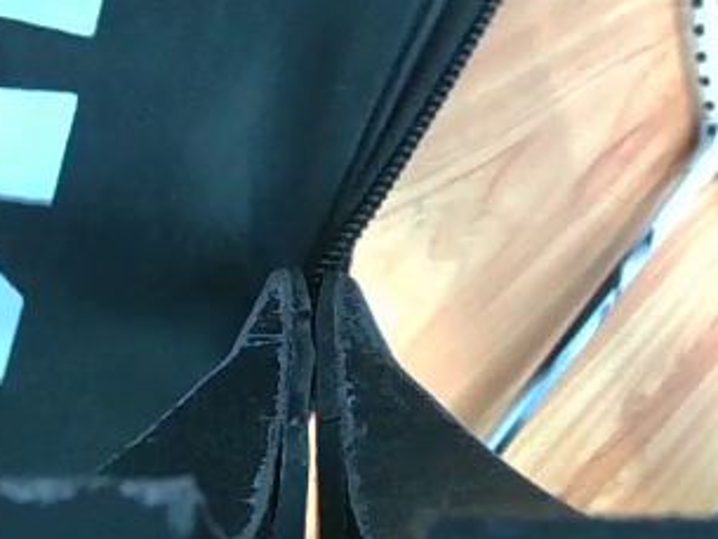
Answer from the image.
Input: What's the range from the camera to pixel (64, 427)?
Output: 18.9 cm
Input: Give me the depth of pixel (64, 276).
Output: 18.5 cm
Input: How far is pixel (455, 198) beyond pixel (137, 238) as seen from the camera?
Output: 11.9 cm
Input: What distance is pixel (417, 163) from the camera at?
Output: 28.8 cm
